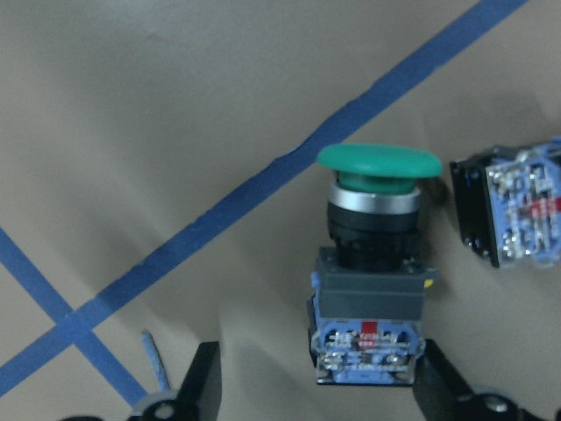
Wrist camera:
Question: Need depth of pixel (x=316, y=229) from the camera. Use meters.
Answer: 0.16

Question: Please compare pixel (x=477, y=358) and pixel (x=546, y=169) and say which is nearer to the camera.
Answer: pixel (x=546, y=169)

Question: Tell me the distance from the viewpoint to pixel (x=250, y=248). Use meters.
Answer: 0.16

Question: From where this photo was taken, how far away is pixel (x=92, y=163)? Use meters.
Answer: 0.15

